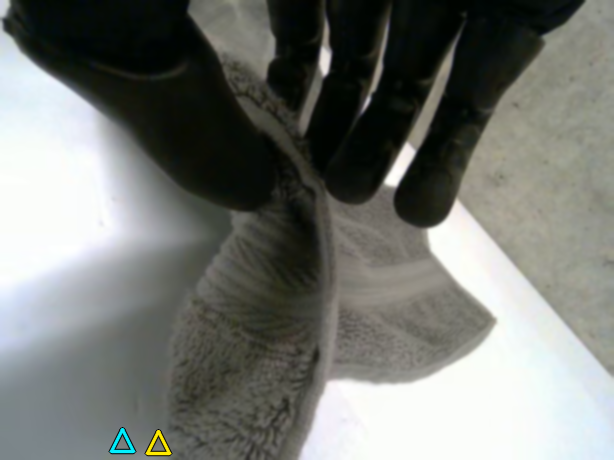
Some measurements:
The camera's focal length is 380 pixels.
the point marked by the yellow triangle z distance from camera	14.6 centimetres
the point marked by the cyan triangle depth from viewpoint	14.0 centimetres
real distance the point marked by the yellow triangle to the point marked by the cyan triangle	1.3 centimetres
